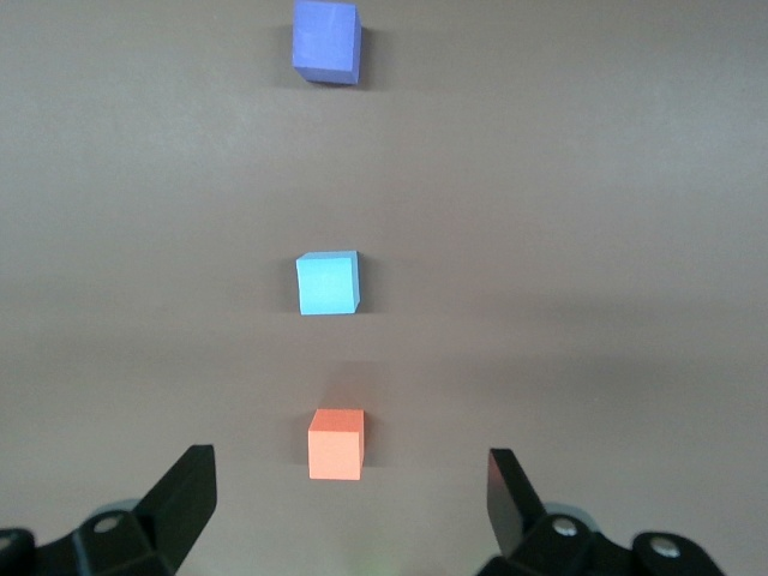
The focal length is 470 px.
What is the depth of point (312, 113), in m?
0.519
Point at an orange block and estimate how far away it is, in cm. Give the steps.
Position in the image: (337, 443)
Edge pixels: (335, 409), (335, 479)
Span in the image = 479 - 409 = 70 px
Physical span ≈ 8.2 cm
Depth = focal length · physical span / span in the image = 470 · 8.2 / 70 = 55.1 cm
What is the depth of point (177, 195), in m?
0.543
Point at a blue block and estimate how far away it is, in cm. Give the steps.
Position in the image: (327, 285)
Edge pixels: (298, 285), (359, 281)
Span in the image = √((359 - 298)² + (285 - 281)²) = 61 px
Physical span ≈ 6.5 cm
Depth = focal length · physical span / span in the image = 470 · 6.5 / 61 = 50.1 cm
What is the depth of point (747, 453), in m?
0.590
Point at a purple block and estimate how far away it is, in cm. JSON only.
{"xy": [327, 41], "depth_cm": 44.8}
